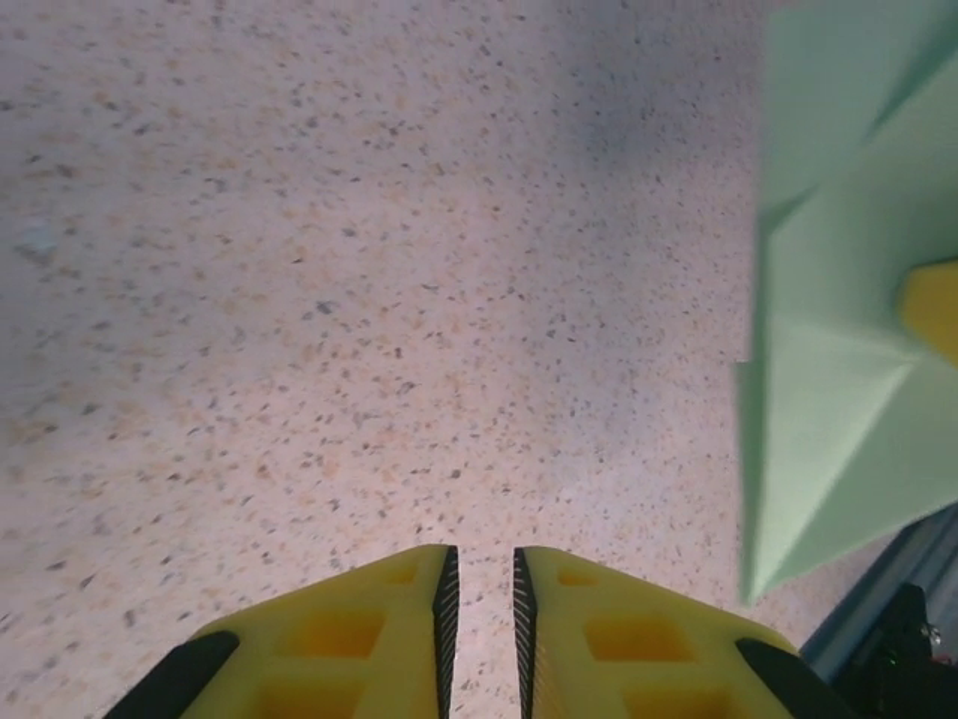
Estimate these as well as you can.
Q1. Please say distance from gripper finger tip until the mint-green paper at (846, 403).
A1. Roughly 13 cm

